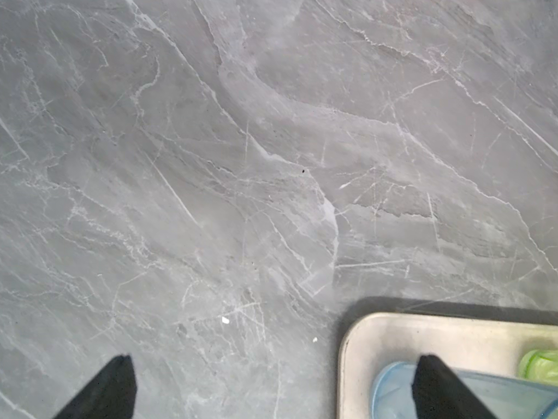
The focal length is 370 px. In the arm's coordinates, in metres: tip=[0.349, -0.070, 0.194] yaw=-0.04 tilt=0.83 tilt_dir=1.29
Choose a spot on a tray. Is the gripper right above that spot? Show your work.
Tray: at (480, 345)
Spot straight below the gripper: (208, 333)
Offset right in the picture ≈ 0.228 m
Offset up in the picture ≈ -0.013 m
Picture right, in the arm's axes = (cos(yaw), sin(yaw)) = (cos(-0.04), sin(-0.04)) = (0.999, -0.040)
Picture up, in the arm's axes = (-sin(yaw), cos(yaw)) = (0.040, 0.999)
Move = offset right × picture right + offset up × picture up = 0.228 × (0.999, -0.040) + (-0.013) × (0.040, 0.999) = (0.227, -0.022) m
New position = tip + move = (0.349, -0.070) + (0.227, -0.022) = (0.576, -0.092) m
Length of the move = √(0.227² + (-0.022)²) = 0.228 m
Lined up (within 0.02 m)? 0.228 ≥ 0.02, so no
